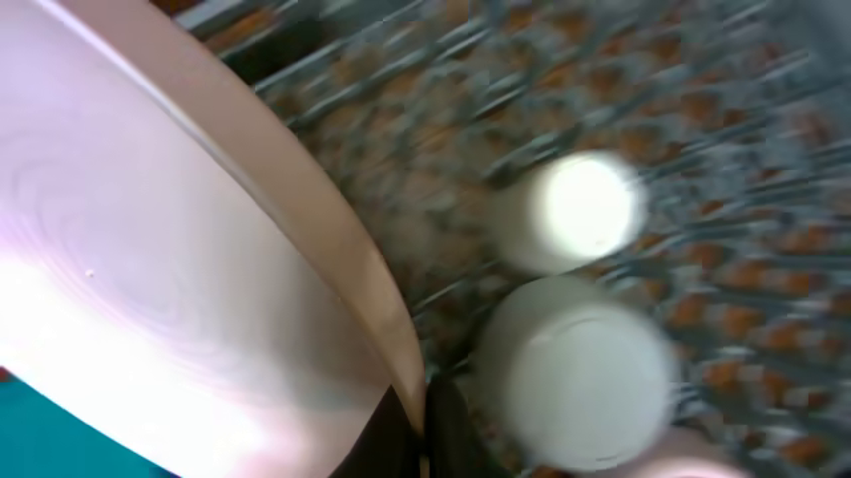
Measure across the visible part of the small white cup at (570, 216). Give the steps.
Real span ≈ 5.5 cm
Endpoints: (548, 165), (589, 261)
Apparent span = sqrt((589 - 548)^2 + (261 - 165)^2) = 104 px
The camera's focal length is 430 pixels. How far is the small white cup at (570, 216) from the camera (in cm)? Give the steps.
Depth = focal length * real span / apparent span = 430 * 5.5 / 104 = 22.7 cm
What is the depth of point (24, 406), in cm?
32.6
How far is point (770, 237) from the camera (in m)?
0.331
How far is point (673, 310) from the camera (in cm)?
32.9
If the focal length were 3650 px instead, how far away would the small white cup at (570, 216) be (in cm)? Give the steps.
Depth = focal length * real span / apparent span = 3650 * 5.5 / 104 = 193.0 cm
